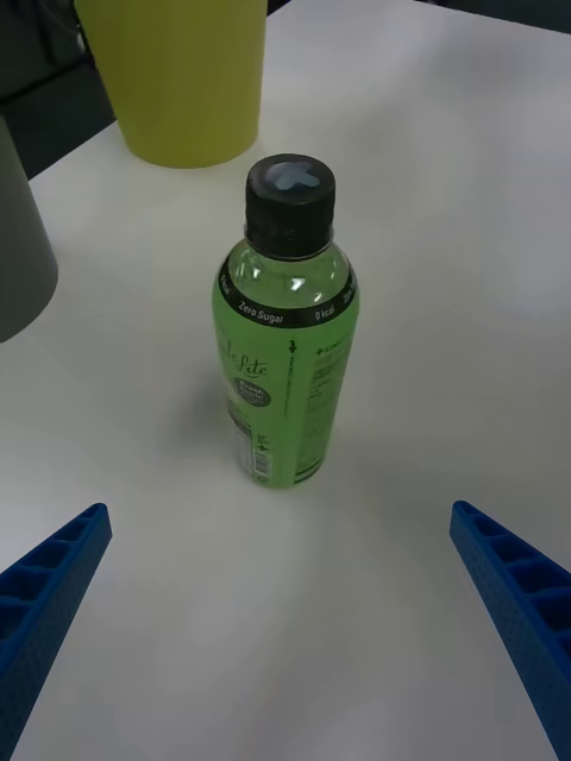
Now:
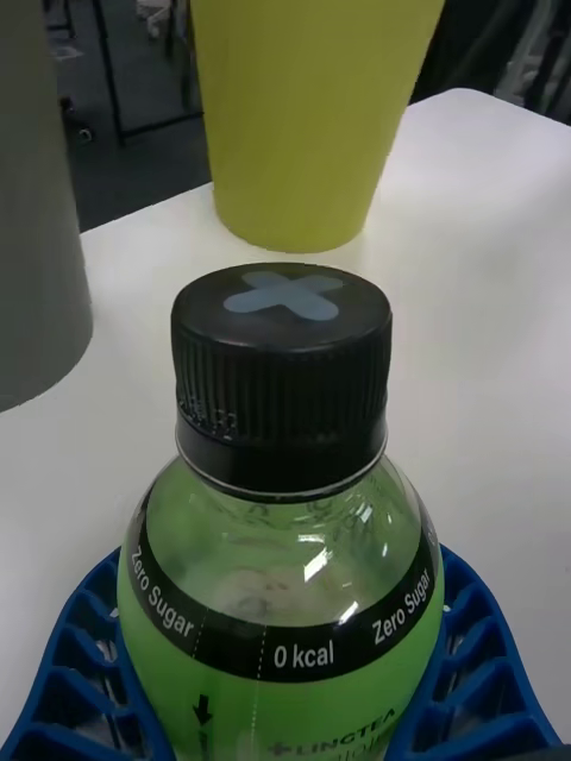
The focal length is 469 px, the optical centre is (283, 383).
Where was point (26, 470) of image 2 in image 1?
[45, 375]
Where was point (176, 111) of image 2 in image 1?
[44, 68]
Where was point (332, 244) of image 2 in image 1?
[236, 154]
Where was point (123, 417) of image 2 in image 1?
[106, 322]
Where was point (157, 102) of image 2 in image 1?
[21, 63]
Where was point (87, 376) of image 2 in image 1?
[66, 300]
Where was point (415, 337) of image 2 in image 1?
hidden
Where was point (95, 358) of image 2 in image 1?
[67, 286]
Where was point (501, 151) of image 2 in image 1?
[367, 41]
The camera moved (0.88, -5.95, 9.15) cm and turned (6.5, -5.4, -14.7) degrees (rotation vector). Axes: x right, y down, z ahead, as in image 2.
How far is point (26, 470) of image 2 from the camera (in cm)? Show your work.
In image 1: (45, 375)
Lens distortion: small
With the camera's turn undone = (45, 375) rotated by (-6.5, 5.4, 14.7) degrees = (101, 375)
Disparity in y = 375 − 470 = -95 px
Pixels from centre = 375 − 383 = -8 px
Depth = (focal length × move down − pixels from centre × move ahead) / disparity = (469 × (-5.95) − (-8) × 9.15) / (-95) = (-2790.55 − (-73.2)) / (-95) = -2717.35 / (-95) = 28.6 cm
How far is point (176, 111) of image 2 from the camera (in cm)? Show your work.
In image 1: (44, 68)
Lens distortion: small
With the camera's turn undone = (44, 68) rotated by (-6.5, 5.4, 14.7) degrees = (182, 110)
Disparity in x = 182 − 176 = 6 px, too small to triangulate
Estimated depth ≈ 227.0 cm
